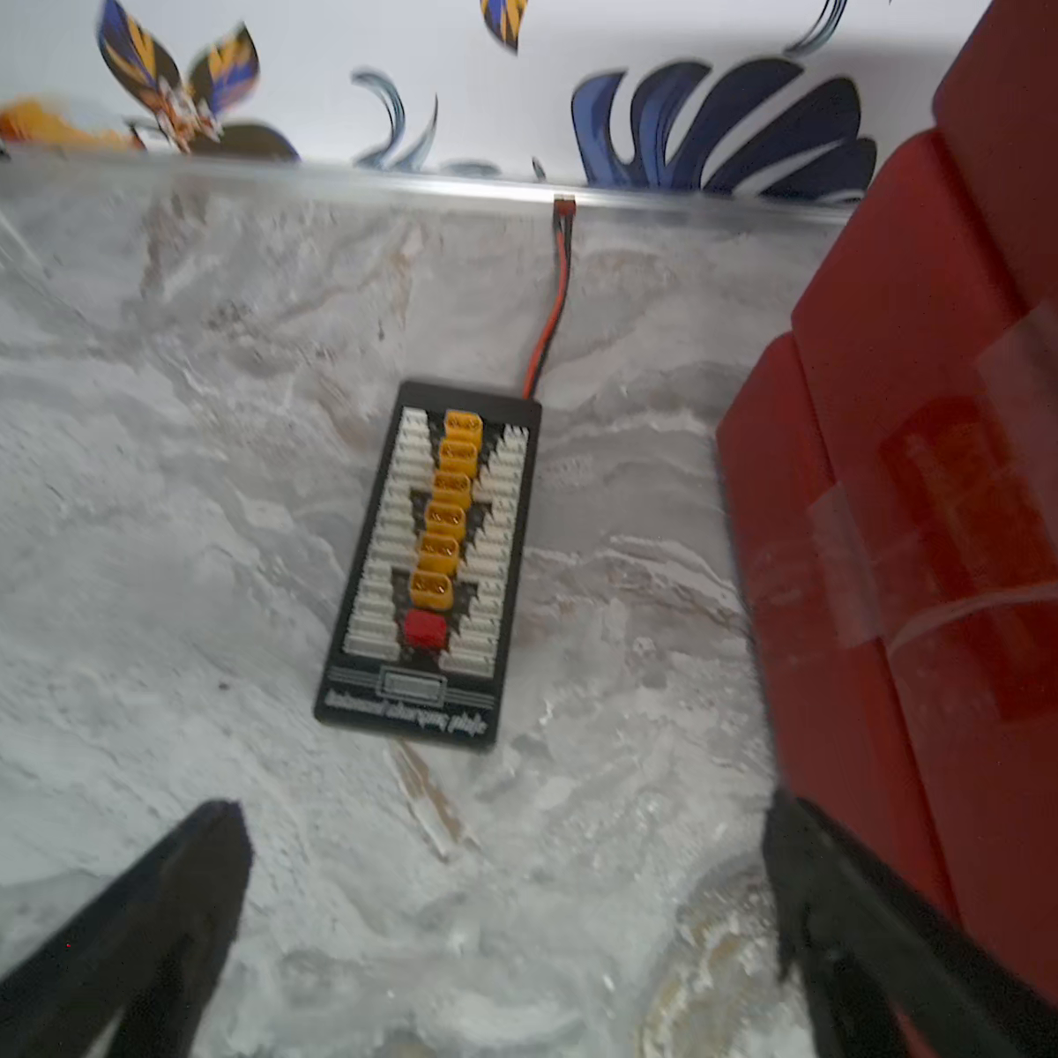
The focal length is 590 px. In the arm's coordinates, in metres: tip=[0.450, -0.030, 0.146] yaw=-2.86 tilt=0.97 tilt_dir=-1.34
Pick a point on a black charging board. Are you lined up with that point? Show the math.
Black charging board: pixel (436, 558)
Spot straight below the gripper: (483, 841)
Gap right in the image: about -0.020 m
Gap up in the image: about 0.091 m
Image right, in the arm's axes = (cos(yaw), sin(yaw)) = (cos(-2.86), sin(-2.86)) = (-0.961, -0.278)
Image up, in the arm's axes = (-sin(yaw), cos(yaw)) = (0.278, -0.961)
Move = gap right * image right + gap up * image up = -0.020 * (-0.961, -0.278) + 0.091 * (0.278, -0.961) = (0.045, -0.082) m
Goal = tip + move = (0.450, -0.030) + (0.045, -0.082) = (0.495, -0.112) m
Distance to move = sqrt(0.045^2 + (-0.082)^2) = 0.094 m
Lined up (within 0.02 m)? 0.094 >= 0.02, so no
